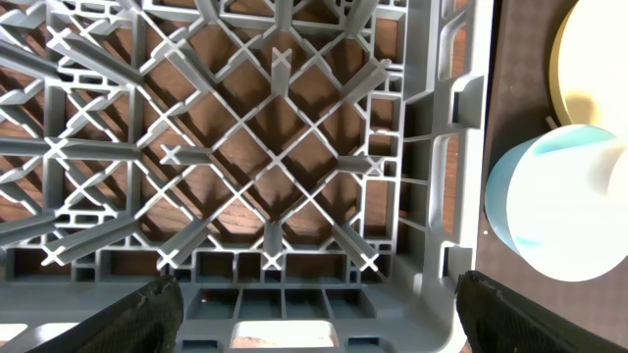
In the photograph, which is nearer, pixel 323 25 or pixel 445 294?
pixel 445 294

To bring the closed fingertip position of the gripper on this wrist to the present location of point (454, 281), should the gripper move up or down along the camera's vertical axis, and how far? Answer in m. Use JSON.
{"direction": "down", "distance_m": 0.030}

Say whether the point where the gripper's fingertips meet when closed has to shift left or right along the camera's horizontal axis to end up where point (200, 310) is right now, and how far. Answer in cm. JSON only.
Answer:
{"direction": "left", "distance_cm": 8.1}

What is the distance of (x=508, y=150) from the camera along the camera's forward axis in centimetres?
28.3

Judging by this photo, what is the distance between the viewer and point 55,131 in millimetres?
229

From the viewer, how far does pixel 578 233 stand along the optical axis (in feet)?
0.775

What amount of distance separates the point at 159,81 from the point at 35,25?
0.091m

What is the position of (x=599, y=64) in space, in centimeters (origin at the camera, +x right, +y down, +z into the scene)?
(25.7, -10.3, 28.6)

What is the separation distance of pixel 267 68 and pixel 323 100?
0.051 metres

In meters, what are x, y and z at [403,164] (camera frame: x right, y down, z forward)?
(0.073, -0.011, 0.265)

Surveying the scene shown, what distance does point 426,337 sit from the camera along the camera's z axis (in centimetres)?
19.0

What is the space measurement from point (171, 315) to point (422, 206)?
7.48 inches

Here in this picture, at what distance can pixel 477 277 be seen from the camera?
8.4 cm

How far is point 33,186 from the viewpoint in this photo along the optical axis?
23.4cm

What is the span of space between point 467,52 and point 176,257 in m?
0.195

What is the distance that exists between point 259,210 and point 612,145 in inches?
10.19

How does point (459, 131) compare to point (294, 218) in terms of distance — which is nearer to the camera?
point (459, 131)

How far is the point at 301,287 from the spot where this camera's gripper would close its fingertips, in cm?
16.7

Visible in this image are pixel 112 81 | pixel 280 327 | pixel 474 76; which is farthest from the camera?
pixel 112 81

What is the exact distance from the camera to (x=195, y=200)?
0.251 m

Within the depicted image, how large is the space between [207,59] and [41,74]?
0.356 ft

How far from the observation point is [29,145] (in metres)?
0.202

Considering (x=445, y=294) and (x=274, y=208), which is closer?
(x=445, y=294)

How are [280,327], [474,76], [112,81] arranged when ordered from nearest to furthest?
1. [474,76]
2. [280,327]
3. [112,81]

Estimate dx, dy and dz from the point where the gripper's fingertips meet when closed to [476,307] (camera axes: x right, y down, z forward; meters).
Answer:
(0.041, -0.001, -0.016)

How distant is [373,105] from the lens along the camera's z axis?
26.3 centimetres

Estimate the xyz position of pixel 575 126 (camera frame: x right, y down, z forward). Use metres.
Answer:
(0.198, -0.038, 0.241)
